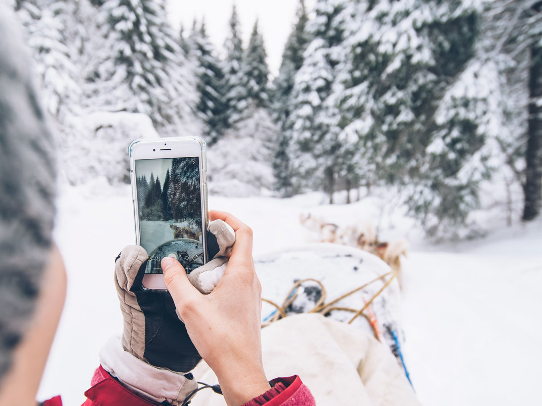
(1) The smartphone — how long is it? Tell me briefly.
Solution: I'd guess 16.3 centimeters.
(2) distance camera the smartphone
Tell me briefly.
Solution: I'd estimate 37.0 centimeters.
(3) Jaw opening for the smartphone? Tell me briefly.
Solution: About 7.9 centimeters.
